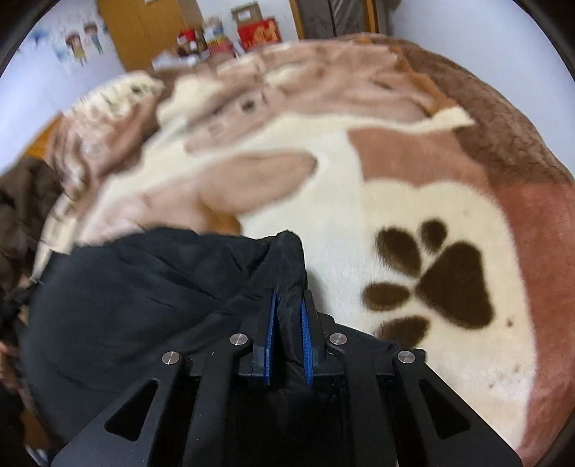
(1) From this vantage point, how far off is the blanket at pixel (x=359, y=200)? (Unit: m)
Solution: 0.196 metres
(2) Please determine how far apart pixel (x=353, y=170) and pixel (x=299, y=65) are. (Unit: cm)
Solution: 38.0 centimetres
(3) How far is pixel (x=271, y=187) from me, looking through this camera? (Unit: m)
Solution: 0.231 metres
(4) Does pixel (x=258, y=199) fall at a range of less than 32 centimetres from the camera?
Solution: yes
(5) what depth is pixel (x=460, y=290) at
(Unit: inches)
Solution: 5.2 inches
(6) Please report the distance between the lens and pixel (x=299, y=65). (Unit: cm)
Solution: 39.2 centimetres
